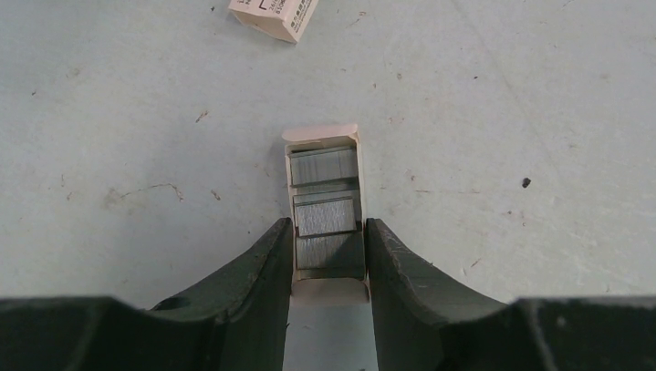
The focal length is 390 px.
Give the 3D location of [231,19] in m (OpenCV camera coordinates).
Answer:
(-0.045, -0.078, 0.183)

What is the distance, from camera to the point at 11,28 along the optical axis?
0.695 feet

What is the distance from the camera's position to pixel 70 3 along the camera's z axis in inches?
8.11

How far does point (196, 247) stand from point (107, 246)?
0.146ft

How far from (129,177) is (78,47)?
0.078 m

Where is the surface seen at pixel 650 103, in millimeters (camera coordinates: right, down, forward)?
(118, -30, 140)

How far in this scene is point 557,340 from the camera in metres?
0.031

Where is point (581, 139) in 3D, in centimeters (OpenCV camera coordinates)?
(9.4, -1.7, 14.3)

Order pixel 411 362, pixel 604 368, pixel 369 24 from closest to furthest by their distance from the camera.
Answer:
pixel 604 368, pixel 411 362, pixel 369 24

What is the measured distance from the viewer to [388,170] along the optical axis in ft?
0.513

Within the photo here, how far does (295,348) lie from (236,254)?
0.044 meters

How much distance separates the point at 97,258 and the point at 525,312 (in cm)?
19.0

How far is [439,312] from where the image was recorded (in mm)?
62

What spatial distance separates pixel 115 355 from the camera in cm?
3.5

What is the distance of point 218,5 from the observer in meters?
0.186

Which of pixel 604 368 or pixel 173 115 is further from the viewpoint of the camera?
pixel 173 115

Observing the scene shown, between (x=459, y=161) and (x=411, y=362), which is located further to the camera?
(x=459, y=161)

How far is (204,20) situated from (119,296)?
0.434ft

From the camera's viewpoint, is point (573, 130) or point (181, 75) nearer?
point (573, 130)

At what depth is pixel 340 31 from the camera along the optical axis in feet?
0.558

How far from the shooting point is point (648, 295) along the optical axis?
0.429 feet

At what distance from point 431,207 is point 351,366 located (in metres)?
0.067

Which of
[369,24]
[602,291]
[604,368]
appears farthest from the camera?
[369,24]
